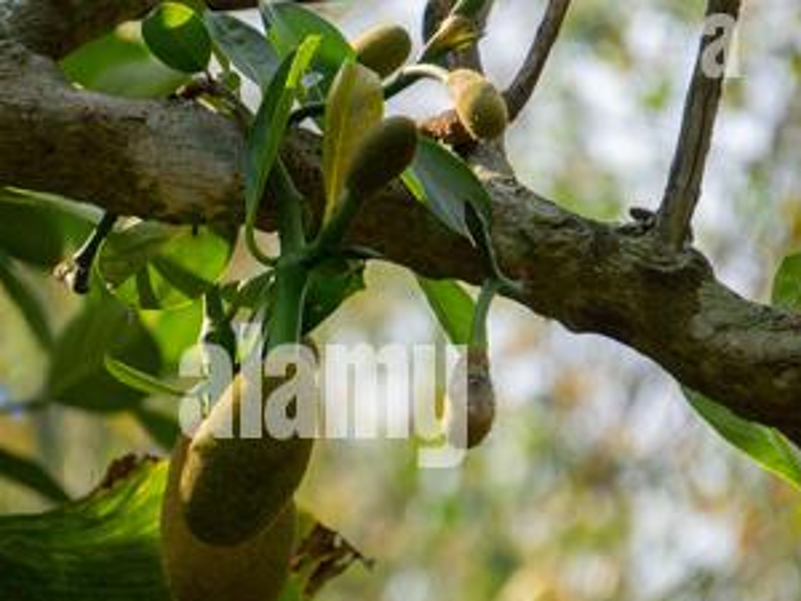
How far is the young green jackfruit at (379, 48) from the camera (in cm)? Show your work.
Edge pixels: (353, 48), (412, 48)
Actual size ≈ 2.8 cm
Size in pixels = 412 - 353 = 59 px
Focal length ≈ 4260 px
Distance = focal length · actual size / size in pixels = 4260 · 2.8 / 59 = 202.2 cm
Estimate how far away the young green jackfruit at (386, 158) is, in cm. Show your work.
Edge pixels: (412, 119), (350, 194)
Actual size ≈ 4.2 cm
Size in pixels = √((412 - 350)² + (194 - 119)²) = 97 px
Distance = focal length · actual size / size in pixels = 4260 · 4.2 / 97 = 184.5 cm
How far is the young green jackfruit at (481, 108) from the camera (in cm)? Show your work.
Edge pixels: (464, 68), (489, 140)
Actual size ≈ 3.5 cm
Size in pixels = √((489 - 464)² + (140 - 68)²) = 76 px
Distance = focal length · actual size / size in pixels = 4260 · 3.5 / 76 = 196.2 cm
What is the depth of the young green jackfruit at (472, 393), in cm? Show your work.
Edge pixels: (475, 349), (465, 449)
Actual size ≈ 4.4 cm
Size in pixels = √((475 - 465)² + (449 - 349)²) = 100 px
Distance = focal length · actual size / size in pixels = 4260 · 4.4 / 100 = 187.4 cm
